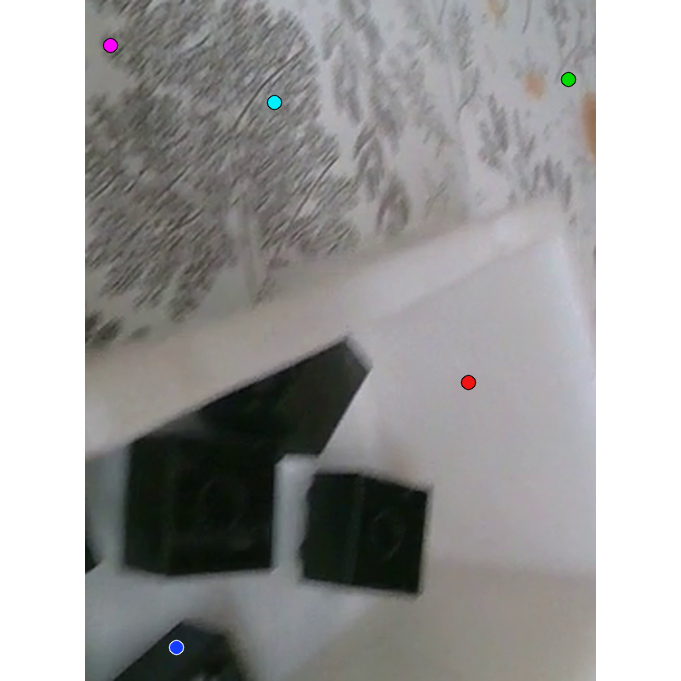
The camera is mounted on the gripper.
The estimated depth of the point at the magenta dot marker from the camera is 19.2 cm.
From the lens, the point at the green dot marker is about 38.4 cm away.
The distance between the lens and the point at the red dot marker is 21.8 cm.
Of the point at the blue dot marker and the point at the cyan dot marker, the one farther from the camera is the point at the cyan dot marker.
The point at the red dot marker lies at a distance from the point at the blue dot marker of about 10.5 cm.
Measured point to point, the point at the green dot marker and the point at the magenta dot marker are 26.8 cm apart.
